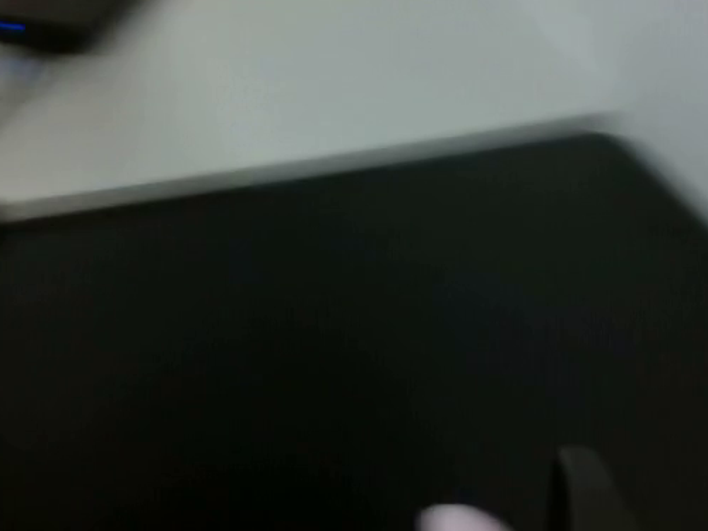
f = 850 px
(1) Assess if the surface at (307, 428) is at a larger distance from the camera than the surface at (403, 189).
Solution: Nope
(2) What's the depth of the surface at (151, 428) in this frame, in millimetres? Just the number.
Solution: 510
(3) Report the depth value at the surface at (478, 526). (in millimetres) Just the number.
Solution: 470
(4) Would the surface at (250, 253) be farther from the viewpoint than the surface at (400, 510)?
Solution: Yep
